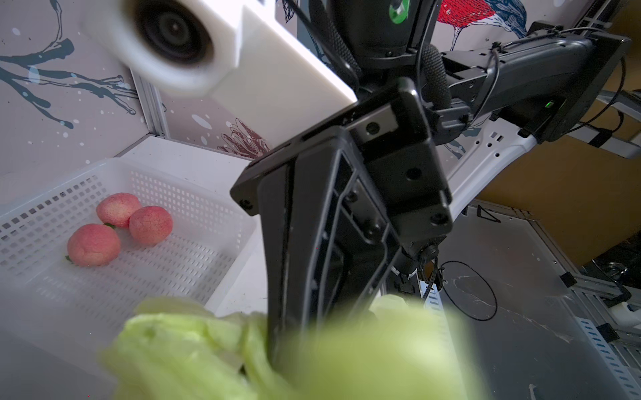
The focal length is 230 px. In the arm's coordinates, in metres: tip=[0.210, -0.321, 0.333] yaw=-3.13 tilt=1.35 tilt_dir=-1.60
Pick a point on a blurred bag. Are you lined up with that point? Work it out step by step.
Blurred bag: pixel (364, 353)
Going straight down, the gripper lands: below the picture
Gap right in the picture ≈ 0.009 m
Gap up in the picture ≈ -0.018 m (as if seen from straight overhead; perspective puts the point's pixel above the landing spot)
Picture right, in the arm's axes = (cos(yaw), sin(yaw)) = (cos(-3.13), sin(-3.13)) = (-1.000, -0.012)
Picture up, in the arm's axes = (-sin(yaw), cos(yaw)) = (0.012, -1.000)
Move = gap right × picture right + gap up × picture up = 0.009 × (-1.000, -0.012) + (-0.018) × (0.012, -1.000) = (-0.009, 0.018) m
New position = tip + move = (0.210, -0.321) + (-0.009, 0.018) = (0.201, -0.303) m
Distance to move = √((-0.009)² + 0.018²) = 0.02012 m
Lined up (within 0.02 m)? 0.02012 ≥ 0.02, so no
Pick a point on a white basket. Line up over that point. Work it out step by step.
White basket: pixel (190, 205)
Going straight down, the gripper lands: below the picture
Gap right in the picture ≈ -0.216 m
Gap up in the picture ≈ 0.291 m
Picture right, in the arm's axes = (cos(yaw), sin(yaw)) = (cos(-3.13), sin(-3.13)) = (-1.000, -0.012)
Picture up, in the arm's axes = (-sin(yaw), cos(yaw)) = (0.012, -1.000)
Move = gap right × picture right + gap up × picture up = -0.216 × (-1.000, -0.012) + 0.291 × (0.012, -1.000) = (0.219, -0.288) m
New position = tip + move = (0.210, -0.321) + (0.219, -0.288) = (0.429, -0.609) m
Distance to move = √(0.219² + (-0.288)²) = 0.362 m
Lined up before the move (within 0.02 m)? 0.362 ≥ 0.02, so no
